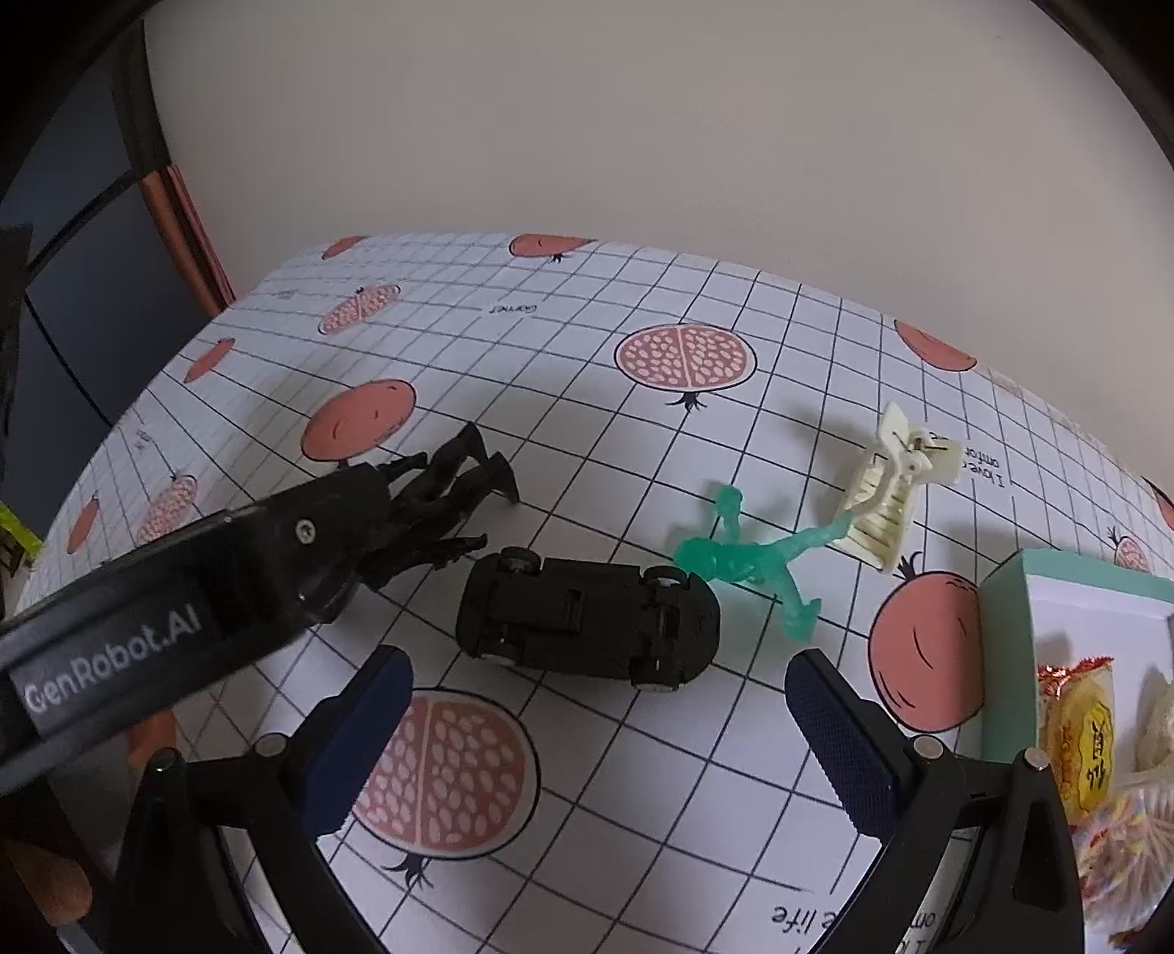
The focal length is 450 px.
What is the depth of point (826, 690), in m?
0.08
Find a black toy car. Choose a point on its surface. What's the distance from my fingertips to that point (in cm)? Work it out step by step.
Where the fingertips would meet: at (597, 642), depth ≈ 12.9 cm
Black toy car: at (609, 621), depth ≈ 11.9 cm
Ahead = object depth − fingertip depth = 11.9 − 12.9 = -1.0 cm
Right of the fingertips ≈ 0.3 cm
Down from the fingertips ≈ -0.9 cm
Distance = √(ahead² + right² + down²) = √((-1.0)² + 0.3² + (-0.9)²) = 1.4 cm
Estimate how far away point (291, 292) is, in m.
0.35
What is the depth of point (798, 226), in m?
0.25
